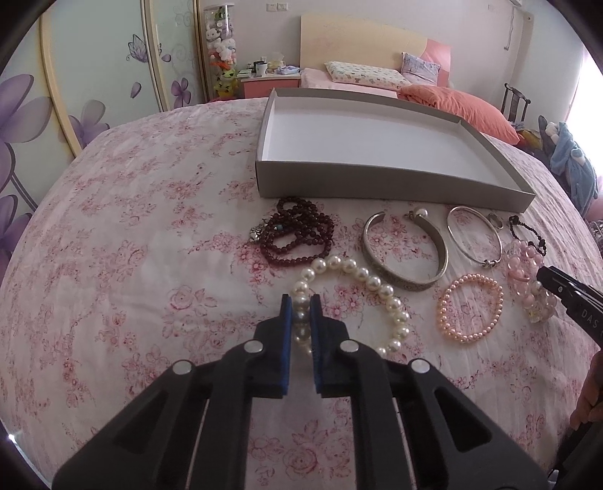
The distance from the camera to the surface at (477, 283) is 13.8 cm.
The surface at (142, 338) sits 10.9 cm from the camera.
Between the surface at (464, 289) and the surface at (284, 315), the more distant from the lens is the surface at (464, 289).
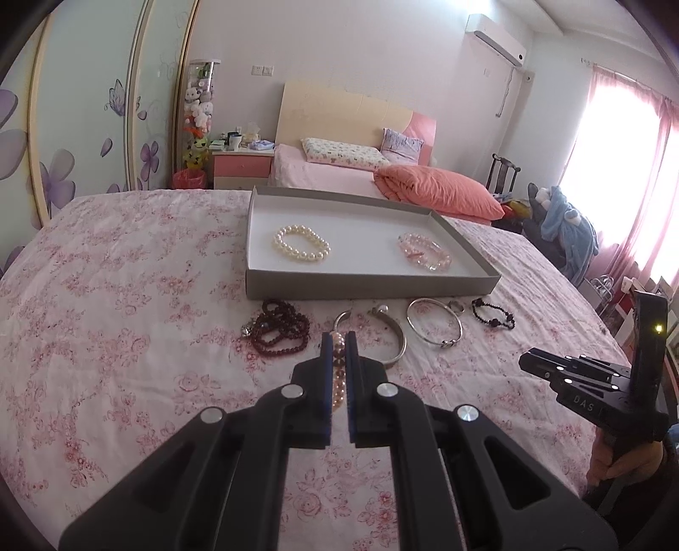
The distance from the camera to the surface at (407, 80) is 184.0 cm.
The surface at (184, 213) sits 32.7 cm from the camera.
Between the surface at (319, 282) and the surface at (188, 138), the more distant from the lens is the surface at (188, 138).
